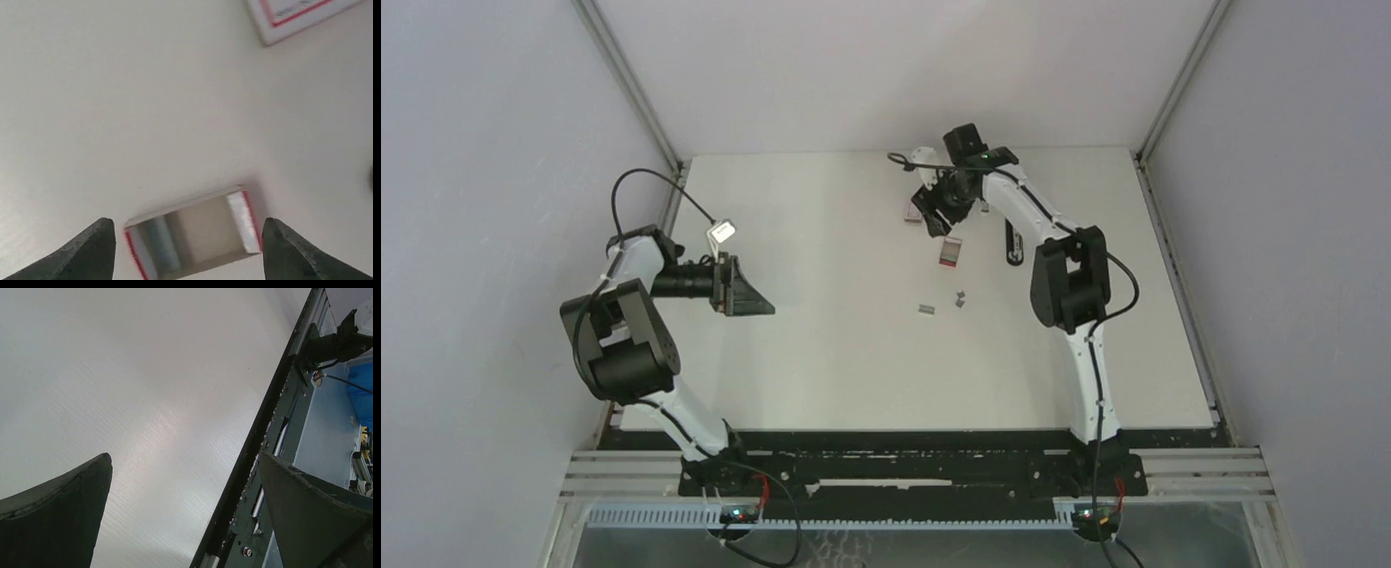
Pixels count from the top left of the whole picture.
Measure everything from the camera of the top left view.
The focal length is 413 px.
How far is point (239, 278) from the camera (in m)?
0.24
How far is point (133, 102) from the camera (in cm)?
21.0
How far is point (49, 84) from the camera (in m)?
0.21
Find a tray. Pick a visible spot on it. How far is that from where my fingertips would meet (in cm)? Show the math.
Where the fingertips would meet: at (187, 225), depth ≈ 14.9 cm
Tray: at (219, 223), depth ≈ 22.7 cm
Forward = object depth - fingertip depth = 22.7 - 14.9 = 7.8 cm
Right of the fingertips ≈ 1.6 cm
Down from the fingertips ≈ 0.8 cm
Distance = √(forward² + right² + down²) = √(7.8² + 1.6² + 0.8²) = 8.0 cm
